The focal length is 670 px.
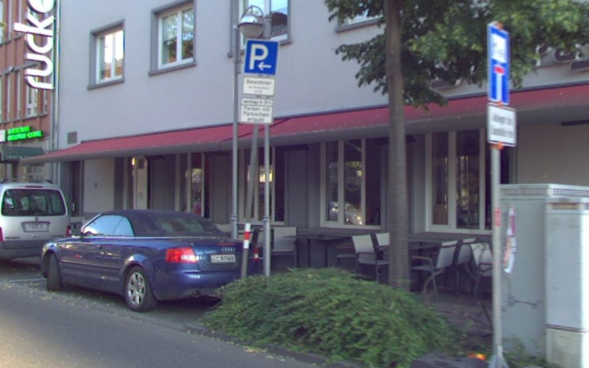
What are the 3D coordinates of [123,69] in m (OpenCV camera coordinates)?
(-4.70, -3.06, 18.75)

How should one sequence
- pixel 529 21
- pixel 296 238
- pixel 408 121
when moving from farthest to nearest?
1. pixel 296 238
2. pixel 408 121
3. pixel 529 21

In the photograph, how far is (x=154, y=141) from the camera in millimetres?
15922

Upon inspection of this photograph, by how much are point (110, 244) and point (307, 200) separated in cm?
463

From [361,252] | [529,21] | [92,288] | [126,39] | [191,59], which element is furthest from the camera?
[191,59]

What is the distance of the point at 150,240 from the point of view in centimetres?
933

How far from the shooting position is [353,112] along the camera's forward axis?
12211 millimetres

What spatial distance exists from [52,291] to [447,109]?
685 cm

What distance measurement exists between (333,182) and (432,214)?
9.28 feet

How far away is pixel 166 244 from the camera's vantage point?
29.3ft

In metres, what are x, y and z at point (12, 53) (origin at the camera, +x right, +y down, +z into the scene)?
(-9.97, -4.50, 24.23)

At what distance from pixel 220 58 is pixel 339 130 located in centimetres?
622

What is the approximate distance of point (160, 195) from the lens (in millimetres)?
17185

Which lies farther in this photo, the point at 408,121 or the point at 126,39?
the point at 126,39

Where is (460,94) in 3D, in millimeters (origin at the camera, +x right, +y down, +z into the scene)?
(2702, -1418, 10804)

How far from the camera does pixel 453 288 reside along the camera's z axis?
430 inches

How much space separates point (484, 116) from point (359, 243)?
179 inches

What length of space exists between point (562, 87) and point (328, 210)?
5460 millimetres

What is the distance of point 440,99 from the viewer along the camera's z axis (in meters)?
8.75

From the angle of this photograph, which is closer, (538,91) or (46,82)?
(538,91)

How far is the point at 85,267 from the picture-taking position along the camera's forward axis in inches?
403

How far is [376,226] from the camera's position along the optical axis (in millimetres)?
12605

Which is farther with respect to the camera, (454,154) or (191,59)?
(191,59)
